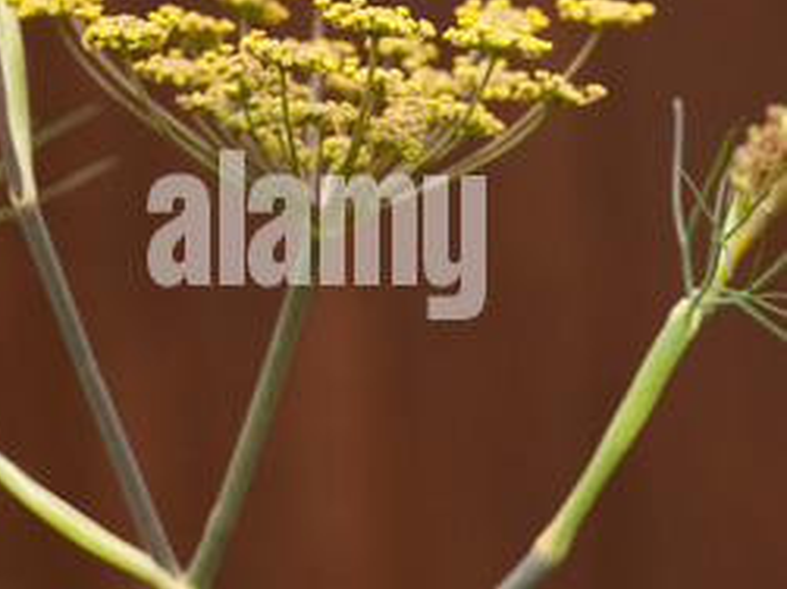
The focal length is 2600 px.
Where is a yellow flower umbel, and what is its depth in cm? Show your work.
Pixel: (330, 64)
Endpoints: (17, 7), (600, 89)
Apparent size = sqrt((600 - 17)**2 + (89 - 7)**2) = 589 px
Actual size ~ 5.7 cm
Depth = focal length * actual size / apparent size = 2600 * 5.7 / 589 = 25.2 cm
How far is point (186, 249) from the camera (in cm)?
27.5
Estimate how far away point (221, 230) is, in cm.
27.6
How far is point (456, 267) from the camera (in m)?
0.279
